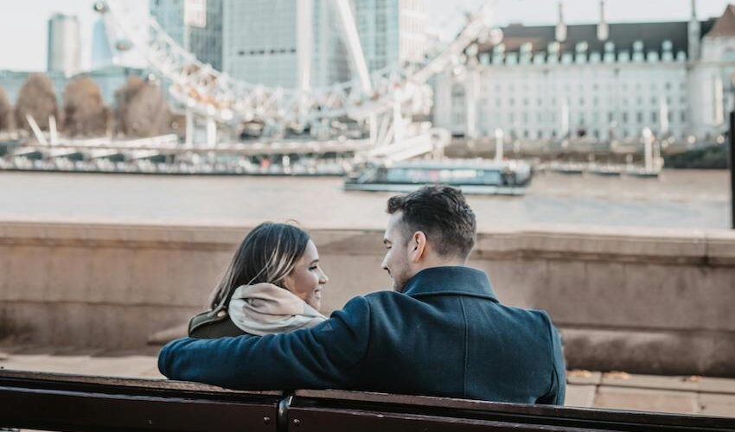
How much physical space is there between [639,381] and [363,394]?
239cm

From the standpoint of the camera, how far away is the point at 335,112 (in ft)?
130

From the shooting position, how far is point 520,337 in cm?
147

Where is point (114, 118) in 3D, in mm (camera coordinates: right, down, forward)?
(-13544, -5209, 56031)

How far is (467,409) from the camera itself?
4.36ft

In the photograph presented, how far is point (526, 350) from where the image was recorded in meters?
1.47

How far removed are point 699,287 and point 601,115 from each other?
64.9m

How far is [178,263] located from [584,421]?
2.86 m

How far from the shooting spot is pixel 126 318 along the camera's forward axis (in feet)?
13.3

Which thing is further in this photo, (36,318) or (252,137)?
(252,137)

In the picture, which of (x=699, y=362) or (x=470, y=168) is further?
(x=470, y=168)

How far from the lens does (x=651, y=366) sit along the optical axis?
3.65 metres

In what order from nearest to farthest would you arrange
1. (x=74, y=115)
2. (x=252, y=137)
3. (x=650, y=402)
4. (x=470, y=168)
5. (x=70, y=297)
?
(x=650, y=402) < (x=70, y=297) < (x=470, y=168) < (x=252, y=137) < (x=74, y=115)

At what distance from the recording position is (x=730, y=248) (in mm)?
3531

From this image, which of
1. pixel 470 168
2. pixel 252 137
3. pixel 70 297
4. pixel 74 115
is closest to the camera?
pixel 70 297

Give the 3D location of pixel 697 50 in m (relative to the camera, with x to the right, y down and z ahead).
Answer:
(20.77, -10.42, 65.88)

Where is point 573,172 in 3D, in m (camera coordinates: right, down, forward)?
(9.07, -1.92, 46.00)

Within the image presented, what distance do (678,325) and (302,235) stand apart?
231 cm

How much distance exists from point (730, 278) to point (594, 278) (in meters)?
0.45

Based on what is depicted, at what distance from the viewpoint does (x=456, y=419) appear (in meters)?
1.31

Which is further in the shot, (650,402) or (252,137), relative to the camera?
(252,137)

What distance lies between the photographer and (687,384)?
352 cm

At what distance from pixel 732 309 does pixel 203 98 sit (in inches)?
1414
